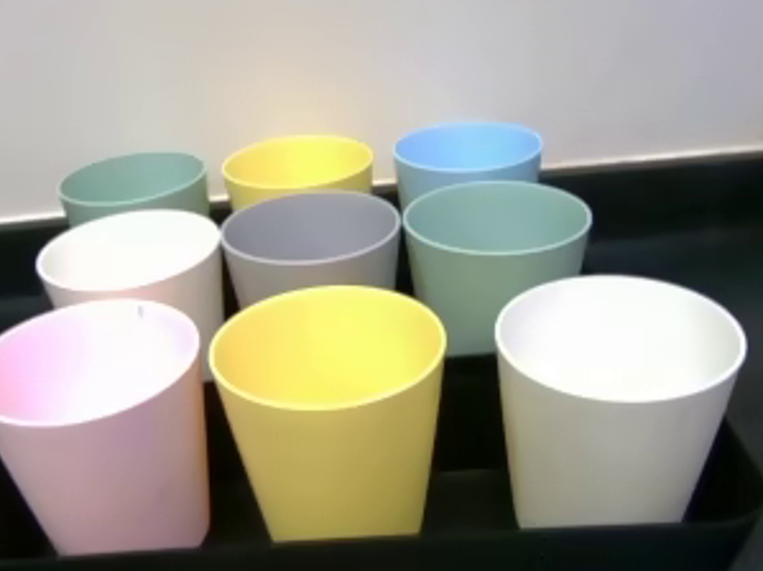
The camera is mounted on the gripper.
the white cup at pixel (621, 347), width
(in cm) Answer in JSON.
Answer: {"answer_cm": 6.5}
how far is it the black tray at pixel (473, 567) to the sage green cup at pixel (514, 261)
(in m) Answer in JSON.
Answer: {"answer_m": 0.119}
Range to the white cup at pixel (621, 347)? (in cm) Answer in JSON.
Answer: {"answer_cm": 28.7}
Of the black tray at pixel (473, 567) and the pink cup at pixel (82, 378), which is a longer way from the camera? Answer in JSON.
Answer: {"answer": "pink cup"}
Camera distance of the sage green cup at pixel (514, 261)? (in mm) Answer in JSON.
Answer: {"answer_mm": 317}
